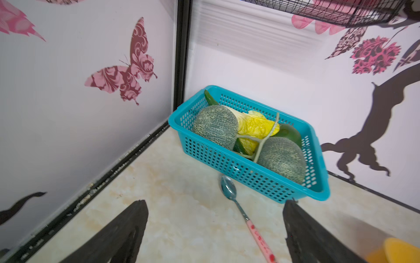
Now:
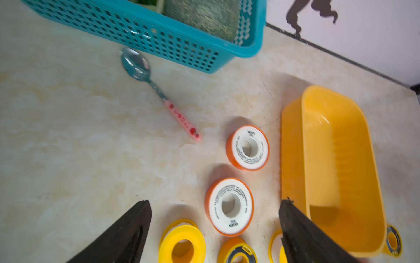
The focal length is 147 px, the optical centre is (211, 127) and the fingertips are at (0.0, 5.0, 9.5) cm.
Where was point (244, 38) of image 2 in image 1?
[311, 183]
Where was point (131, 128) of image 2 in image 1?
[221, 240]
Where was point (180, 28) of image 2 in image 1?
[270, 174]
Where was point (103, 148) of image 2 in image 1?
[200, 253]
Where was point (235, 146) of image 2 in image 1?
out of view
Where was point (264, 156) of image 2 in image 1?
out of view
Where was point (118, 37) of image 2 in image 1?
[222, 169]
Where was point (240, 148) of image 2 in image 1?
out of view
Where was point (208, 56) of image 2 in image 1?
[284, 192]
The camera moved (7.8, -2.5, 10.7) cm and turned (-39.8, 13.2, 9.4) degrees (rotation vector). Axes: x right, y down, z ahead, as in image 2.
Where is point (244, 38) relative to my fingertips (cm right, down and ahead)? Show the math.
Same point in image 1: (311, 183)
Lens distortion: small, but non-square pixels can throw off triangulation
Depth ~ 21.3 cm
Right of the camera ~ 4.8 cm
Down from the camera ~ -12.0 cm
Offset = (right, down, depth) - fingertips = (4.8, -12.0, 21.3) - (0.0, 5.0, 9.5) = (4.8, -17.0, 11.8) cm
Between the fingers? no
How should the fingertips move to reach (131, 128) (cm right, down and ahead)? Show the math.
Same point in image 1: (221, 240)
Lens distortion: small
With the camera's turn undone = (221, 240) rotated by (39.8, -13.2, -9.4) degrees = (194, 122)
Parallax in x = 194 - 131 = 63 px
Pixels from centre = 194 - 211 = -17 px
Depth = (focal length * move right - pixels from centre * move ahead) / parallax = (147 * 7.8 - (-17) * 10.7) / 63 = (1146.6 - (-181.9)) / 63 = 1328.5 / 63 = 21.1 cm
Right of the camera = (x - centre x) * depth / focal length = (131 - 211) * 21.1 / 147 = -11.5 cm
Down from the camera = (y - centre y) * depth / focal length = (128 - 127) * 21.1 / 147 = 0.1 cm
Offset = (right, down, depth) - fingertips = (-11.5, 0.1, 21.1) - (0.0, 5.0, 9.5) = (-11.5, -4.9, 11.6) cm
Between the fingers? no
